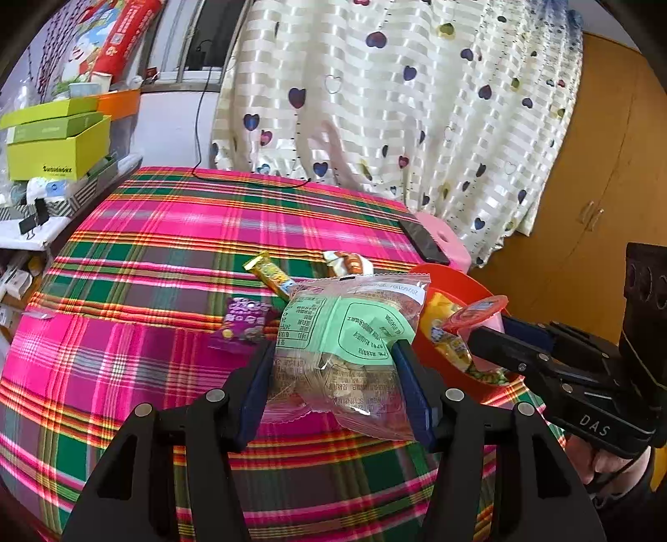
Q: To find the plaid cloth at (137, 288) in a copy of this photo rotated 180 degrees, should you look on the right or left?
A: right
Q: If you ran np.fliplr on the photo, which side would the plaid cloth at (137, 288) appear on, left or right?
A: right
